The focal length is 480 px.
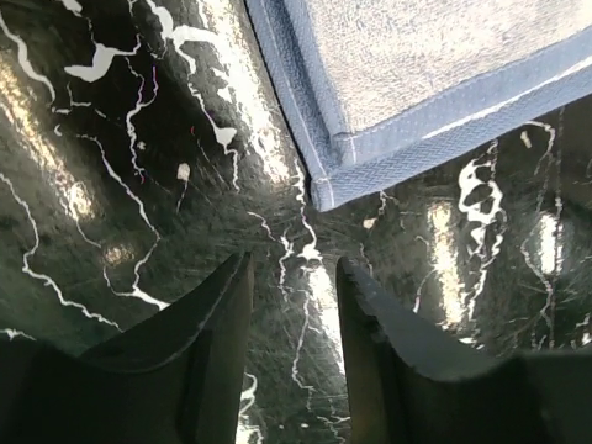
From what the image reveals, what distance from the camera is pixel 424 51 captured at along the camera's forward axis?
0.611 ft

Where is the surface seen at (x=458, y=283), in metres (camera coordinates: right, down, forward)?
(0.091, 0.034, 0.270)

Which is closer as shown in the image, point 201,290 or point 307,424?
point 201,290

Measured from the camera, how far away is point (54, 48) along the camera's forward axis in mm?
146

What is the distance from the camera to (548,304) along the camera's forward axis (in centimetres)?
31.4

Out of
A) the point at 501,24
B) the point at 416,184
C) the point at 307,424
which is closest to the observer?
the point at 501,24

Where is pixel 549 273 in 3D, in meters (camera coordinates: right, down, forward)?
(0.158, 0.032, 0.297)

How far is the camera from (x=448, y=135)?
206 millimetres

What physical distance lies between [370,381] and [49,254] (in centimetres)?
13.6

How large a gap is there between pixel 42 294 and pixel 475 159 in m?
0.197

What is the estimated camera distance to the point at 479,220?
0.251 metres

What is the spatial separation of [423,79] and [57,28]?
13.1 cm

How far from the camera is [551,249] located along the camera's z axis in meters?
0.287

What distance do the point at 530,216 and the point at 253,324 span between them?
0.163 metres

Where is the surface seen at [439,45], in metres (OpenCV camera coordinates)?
(0.057, -0.070, 0.187)

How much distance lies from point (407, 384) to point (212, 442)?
5.4 cm

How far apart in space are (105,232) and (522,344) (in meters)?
0.279

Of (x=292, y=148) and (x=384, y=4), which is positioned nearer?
(x=384, y=4)

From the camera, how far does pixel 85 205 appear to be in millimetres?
173

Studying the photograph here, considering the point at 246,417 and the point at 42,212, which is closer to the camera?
the point at 42,212

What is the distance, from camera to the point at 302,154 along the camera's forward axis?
196 millimetres

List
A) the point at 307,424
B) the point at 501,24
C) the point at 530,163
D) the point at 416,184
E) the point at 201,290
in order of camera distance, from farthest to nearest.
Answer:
the point at 307,424 → the point at 530,163 → the point at 416,184 → the point at 501,24 → the point at 201,290

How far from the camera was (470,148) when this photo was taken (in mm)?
218
